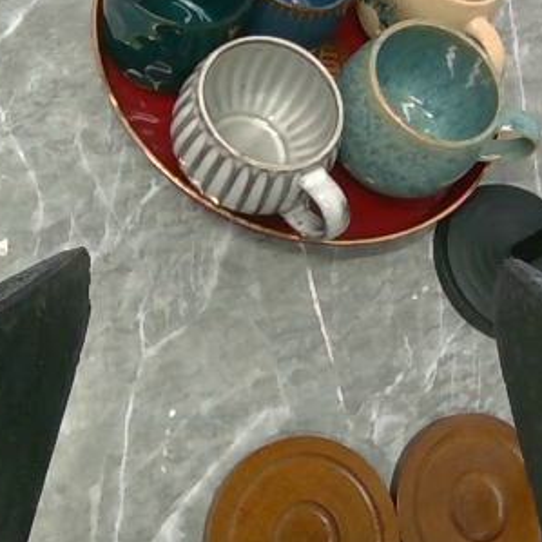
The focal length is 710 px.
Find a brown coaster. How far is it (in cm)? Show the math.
Position in the image: (303, 522)
Endpoints: (205, 527), (396, 527)
Size in pixels = 396 − 205 = 191 px
Physical size ≈ 10.7 cm
Distance = focal length × physical size / size in pixels = 710 × 10.7 / 191 = 39.8 cm
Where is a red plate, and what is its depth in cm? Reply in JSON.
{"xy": [383, 218], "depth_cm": 47.5}
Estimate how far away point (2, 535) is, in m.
0.11
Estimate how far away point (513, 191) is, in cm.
52.0
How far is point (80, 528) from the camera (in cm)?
35.9
